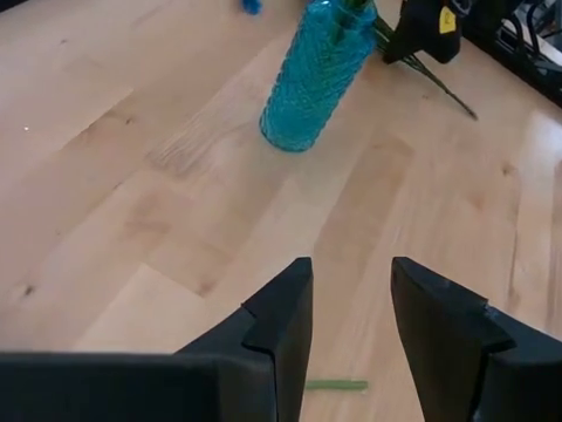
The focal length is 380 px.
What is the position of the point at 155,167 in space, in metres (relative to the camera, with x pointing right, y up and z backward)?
(-0.092, 0.032, -0.290)

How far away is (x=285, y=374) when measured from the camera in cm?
6.6

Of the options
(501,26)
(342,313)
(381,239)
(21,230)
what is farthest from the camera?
(501,26)

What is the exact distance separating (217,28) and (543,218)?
41.2cm

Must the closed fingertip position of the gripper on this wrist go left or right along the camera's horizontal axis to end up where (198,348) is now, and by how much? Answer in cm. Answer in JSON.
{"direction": "left", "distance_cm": 3.4}

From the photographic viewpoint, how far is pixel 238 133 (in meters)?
0.33

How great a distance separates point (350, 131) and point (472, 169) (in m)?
0.15

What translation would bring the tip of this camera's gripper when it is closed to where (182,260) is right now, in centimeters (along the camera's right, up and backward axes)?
(-8.7, -1.4, -15.6)

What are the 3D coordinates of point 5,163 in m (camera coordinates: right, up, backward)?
(-0.176, 0.030, -0.260)

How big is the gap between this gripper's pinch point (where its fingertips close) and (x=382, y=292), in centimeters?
20.5

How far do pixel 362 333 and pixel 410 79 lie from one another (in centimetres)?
31.6

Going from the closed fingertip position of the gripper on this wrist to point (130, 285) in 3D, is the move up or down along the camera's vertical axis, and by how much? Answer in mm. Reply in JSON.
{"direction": "down", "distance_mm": 27}

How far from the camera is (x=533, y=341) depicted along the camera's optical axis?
57 mm

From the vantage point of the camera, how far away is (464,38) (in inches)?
21.39

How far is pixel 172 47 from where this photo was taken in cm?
35.1

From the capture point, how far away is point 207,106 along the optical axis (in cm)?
33.2

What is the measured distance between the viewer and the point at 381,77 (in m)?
0.43

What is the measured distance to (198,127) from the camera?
0.32 meters

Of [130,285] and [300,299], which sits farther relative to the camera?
[130,285]

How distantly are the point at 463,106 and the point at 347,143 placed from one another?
0.657 ft

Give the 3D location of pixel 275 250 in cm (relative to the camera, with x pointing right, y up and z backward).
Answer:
(-0.3, -3.0, -28.8)

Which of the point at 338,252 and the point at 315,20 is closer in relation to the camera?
the point at 315,20

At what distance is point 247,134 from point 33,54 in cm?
16.9

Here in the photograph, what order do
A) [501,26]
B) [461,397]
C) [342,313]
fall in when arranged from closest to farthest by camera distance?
[461,397] < [342,313] < [501,26]

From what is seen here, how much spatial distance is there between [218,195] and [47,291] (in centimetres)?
12.3

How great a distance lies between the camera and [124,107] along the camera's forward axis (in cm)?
30.6

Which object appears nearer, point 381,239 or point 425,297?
point 425,297
